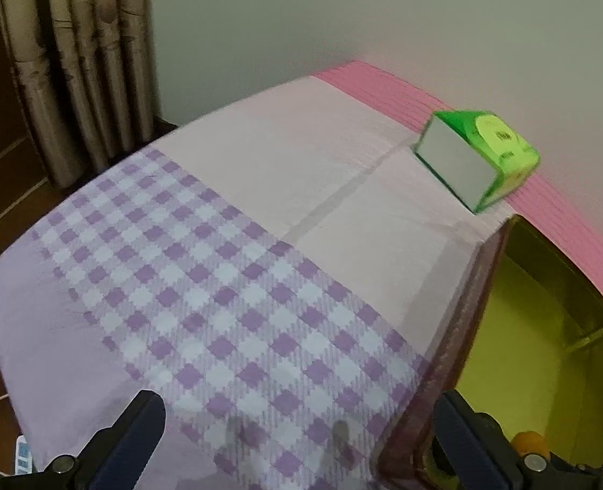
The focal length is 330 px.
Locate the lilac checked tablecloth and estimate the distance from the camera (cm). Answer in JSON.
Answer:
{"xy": [205, 278], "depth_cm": 21.3}

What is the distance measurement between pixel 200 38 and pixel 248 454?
2.865 feet

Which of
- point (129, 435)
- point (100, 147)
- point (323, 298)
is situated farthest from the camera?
point (100, 147)

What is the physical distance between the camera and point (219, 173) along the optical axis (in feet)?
0.90

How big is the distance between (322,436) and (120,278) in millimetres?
167

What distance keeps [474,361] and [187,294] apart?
210 millimetres

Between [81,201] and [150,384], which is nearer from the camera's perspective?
[150,384]

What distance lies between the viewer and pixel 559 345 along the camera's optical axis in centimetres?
23.1

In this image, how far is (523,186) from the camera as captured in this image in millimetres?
376

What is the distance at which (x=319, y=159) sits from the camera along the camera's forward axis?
30.6 centimetres

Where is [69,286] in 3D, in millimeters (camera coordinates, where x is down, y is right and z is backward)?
(22, -163, -190)

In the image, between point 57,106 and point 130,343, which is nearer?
point 130,343

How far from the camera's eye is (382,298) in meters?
0.23

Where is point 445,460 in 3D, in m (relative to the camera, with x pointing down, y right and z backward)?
(0.129, 0.091, -0.157)

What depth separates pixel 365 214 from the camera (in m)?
0.27

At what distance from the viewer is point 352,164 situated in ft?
1.02

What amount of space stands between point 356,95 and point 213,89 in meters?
0.52

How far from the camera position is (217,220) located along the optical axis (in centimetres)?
24.4
